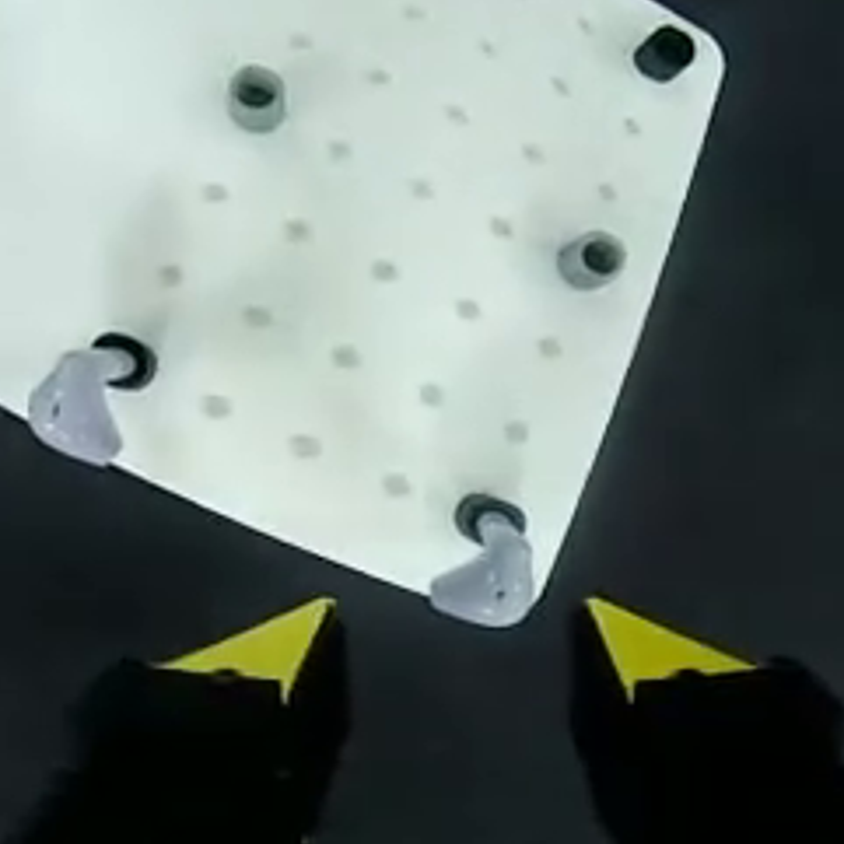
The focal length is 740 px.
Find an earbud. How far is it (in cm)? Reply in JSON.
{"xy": [481, 572], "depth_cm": 12.3}
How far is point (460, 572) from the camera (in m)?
0.12
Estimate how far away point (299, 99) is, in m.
0.15
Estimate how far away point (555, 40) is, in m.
0.17
